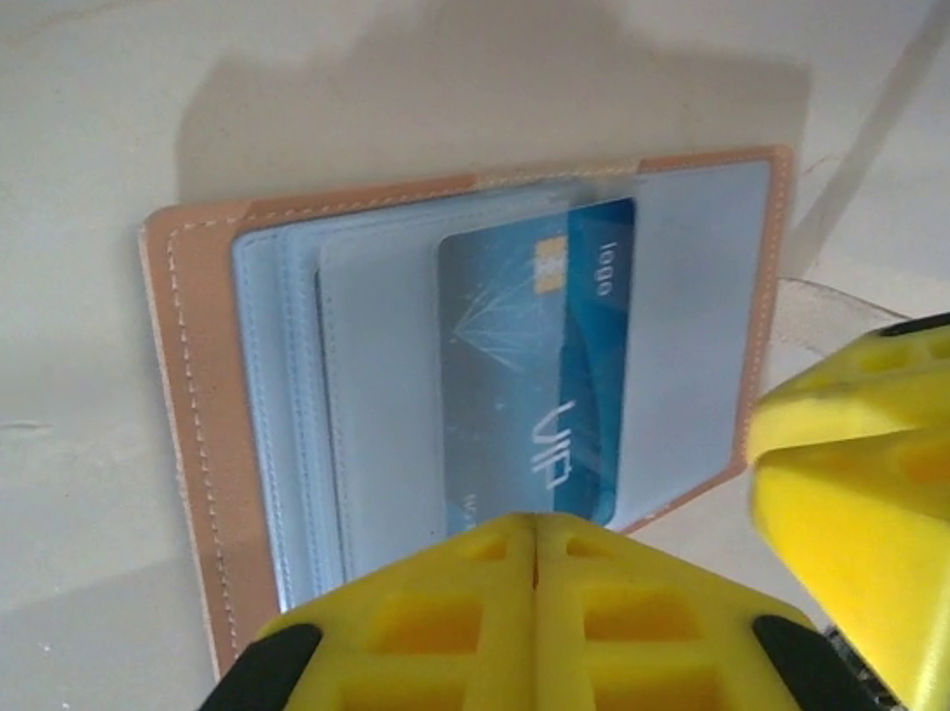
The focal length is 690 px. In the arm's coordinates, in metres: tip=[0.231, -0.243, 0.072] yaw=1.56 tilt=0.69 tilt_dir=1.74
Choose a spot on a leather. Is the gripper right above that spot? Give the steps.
Leather: at (185, 401)
Where the gripper would land: (391, 428)
Gap right in the picture ≈ -0.030 m
Gap up in the picture ≈ 0.012 m
Picture right, in the arm's axes = (cos(yaw), sin(yaw)) = (cos(1.56), sin(1.56)) = (0.011, 1.000)
Picture up, in the arm's axes = (-sin(yaw), cos(yaw)) = (-1.000, 0.011)
Move = gap right × picture right + gap up × picture up = -0.030 × (0.011, 1.000) + 0.012 × (-1.000, 0.011) = (-0.012, -0.030) m
Target = tip + move = (0.231, -0.243) + (-0.012, -0.030) = (0.219, -0.273) m
Distance to move = √((-0.012)² + (-0.030)²) = 0.032 m
Lined up (within 0.02 m)? 0.032 ≥ 0.02, so no
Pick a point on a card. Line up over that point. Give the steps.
Card: at (542, 382)
Where the gripper would land: (391, 428)
Gap right in the picture ≈ 0.035 m
Gap up in the picture ≈ -0.002 m
Picture right, in the arm's axes = (cos(yaw), sin(yaw)) = (cos(1.56), sin(1.56)) = (0.011, 1.000)
Picture up, in the arm's axes = (-sin(yaw), cos(yaw)) = (-1.000, 0.011)
Move = gap right × picture right + gap up × picture up = 0.035 × (0.011, 1.000) + (-0.002) × (-1.000, 0.011) = (0.002, 0.035) m
Target = tip + move = (0.231, -0.243) + (0.002, 0.035) = (0.233, -0.208) m
Distance to move = √(0.002² + 0.035²) = 0.035 m
Lined up already (within 0.02 m)? 0.035 ≥ 0.02, so no
